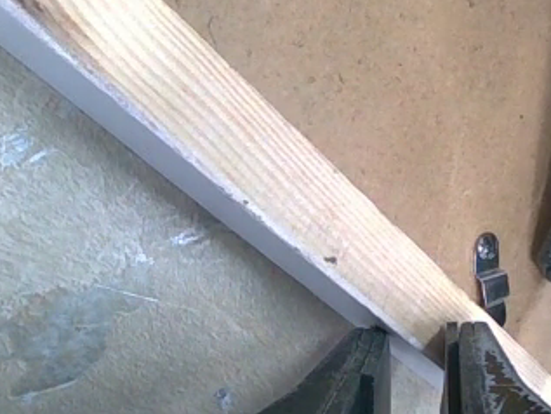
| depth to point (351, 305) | 13.4 cm |
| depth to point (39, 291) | 12.5 cm |
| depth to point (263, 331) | 14.6 cm |
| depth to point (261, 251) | 14.3 cm |
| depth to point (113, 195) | 12.9 cm |
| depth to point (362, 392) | 10.8 cm |
